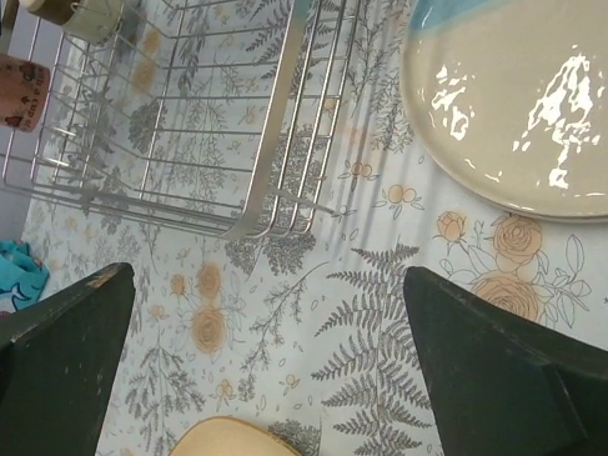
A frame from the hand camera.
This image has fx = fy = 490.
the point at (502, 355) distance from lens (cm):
9
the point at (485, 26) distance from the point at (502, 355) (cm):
27
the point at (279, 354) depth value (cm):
38
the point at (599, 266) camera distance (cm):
27
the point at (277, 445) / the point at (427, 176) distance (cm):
21
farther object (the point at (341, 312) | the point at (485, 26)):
point at (341, 312)
